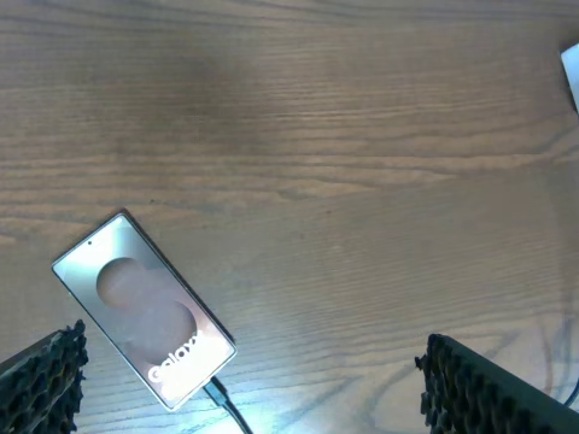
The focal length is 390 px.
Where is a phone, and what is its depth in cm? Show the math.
Pixel: (129, 288)
Edge pixels: (87, 236), (205, 382)
Apparent size = √((205 - 87)² + (382 - 236)²) = 188 px
Actual size ≈ 16.5 cm
Distance from the camera = focal length · actual size / apparent size = 390 · 16.5 / 188 = 34.2 cm
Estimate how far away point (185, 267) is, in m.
0.363
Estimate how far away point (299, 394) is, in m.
0.367
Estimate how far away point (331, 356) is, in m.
0.379
